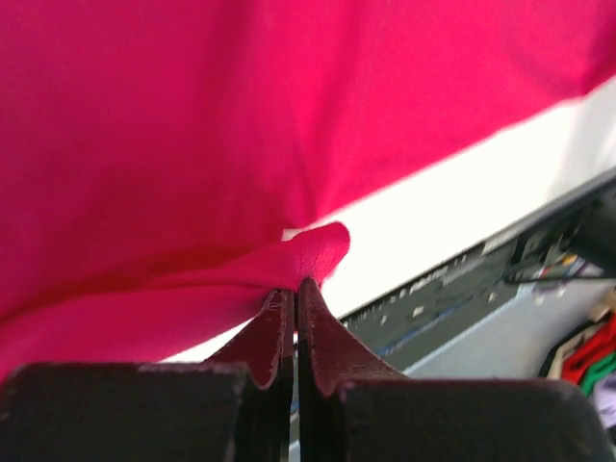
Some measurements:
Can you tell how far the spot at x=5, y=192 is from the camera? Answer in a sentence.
The spot at x=5, y=192 lies at roughly 149mm from the camera.
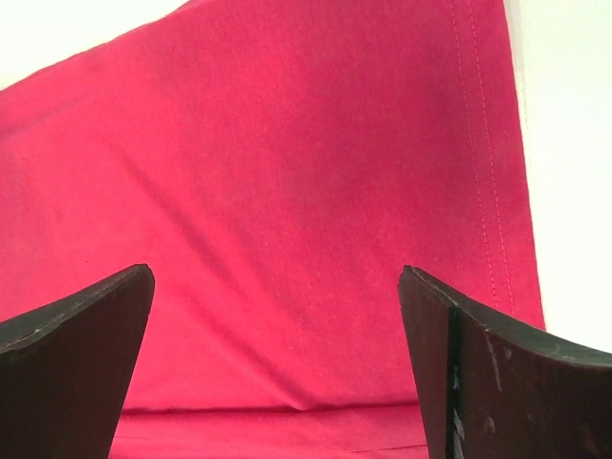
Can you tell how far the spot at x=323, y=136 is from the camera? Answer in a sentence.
The spot at x=323, y=136 lies at roughly 202mm from the camera.
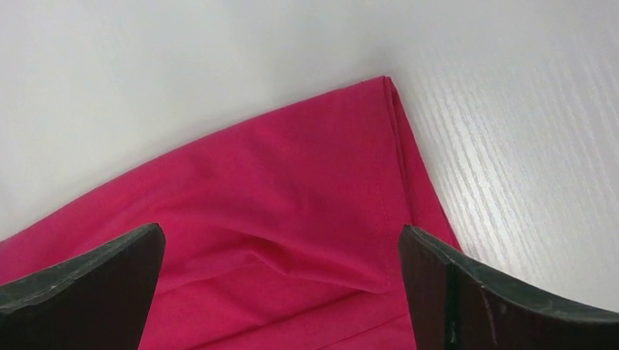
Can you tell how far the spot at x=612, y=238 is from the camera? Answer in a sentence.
The spot at x=612, y=238 lies at roughly 211mm from the camera.
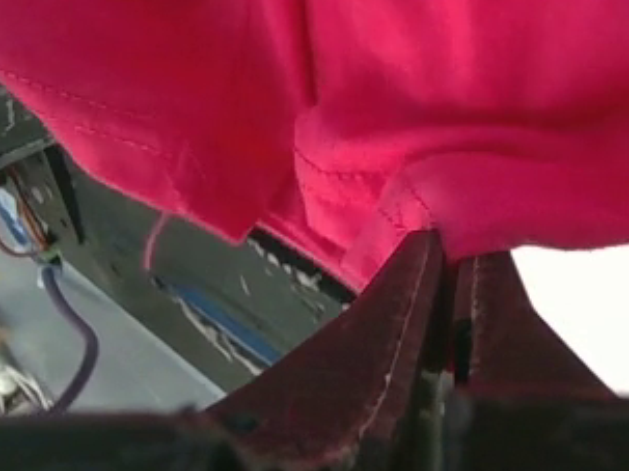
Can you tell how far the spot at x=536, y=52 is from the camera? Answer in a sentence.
The spot at x=536, y=52 lies at roughly 159mm from the camera.
